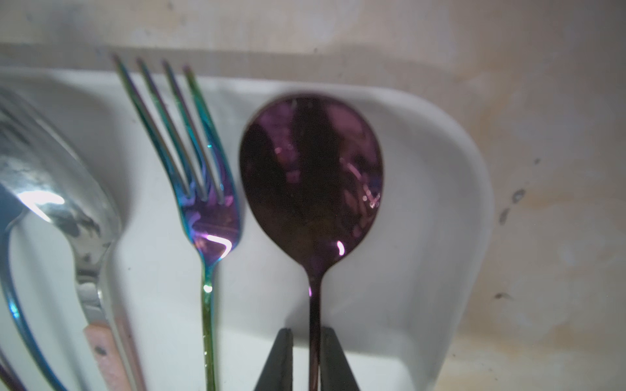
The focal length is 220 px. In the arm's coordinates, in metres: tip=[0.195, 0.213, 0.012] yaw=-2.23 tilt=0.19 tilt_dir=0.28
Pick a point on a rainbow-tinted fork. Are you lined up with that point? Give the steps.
Rainbow-tinted fork: at (202, 189)
Spot straight below the gripper: (311, 324)
Gap right in the picture ≈ -0.035 m
Gap up in the picture ≈ 0.059 m
Picture right, in the arm's axes = (cos(yaw), sin(yaw)) = (cos(-2.23), sin(-2.23)) = (-0.612, -0.790)
Picture up, in the arm's axes = (-sin(yaw), cos(yaw)) = (0.790, -0.612)
Move = gap right × picture right + gap up × picture up = -0.035 × (-0.612, -0.790) + 0.059 × (0.790, -0.612) = (0.068, -0.008) m
New position = tip + move = (0.195, 0.213) + (0.068, -0.008) = (0.263, 0.205) m
Length of the move = √(0.068² + (-0.008)²) = 0.068 m
Lined up (within 0.02 m)? 0.068 ≥ 0.02, so no
